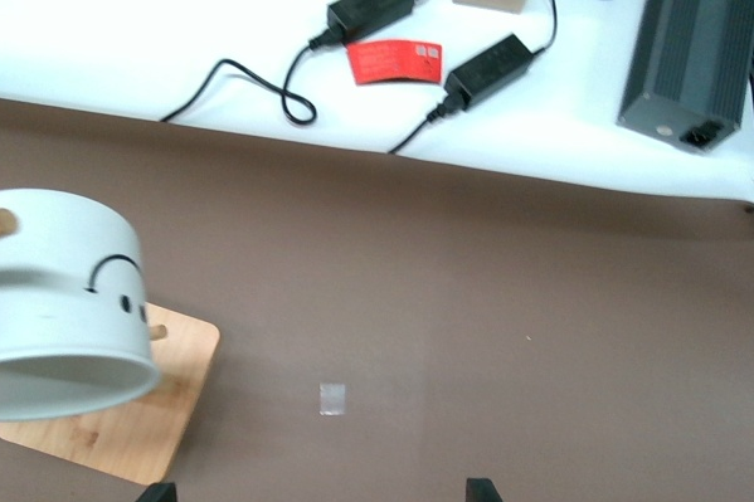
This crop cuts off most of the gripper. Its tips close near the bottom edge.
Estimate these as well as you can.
From the end effector fingertips to the cup it is 5.4 inches.
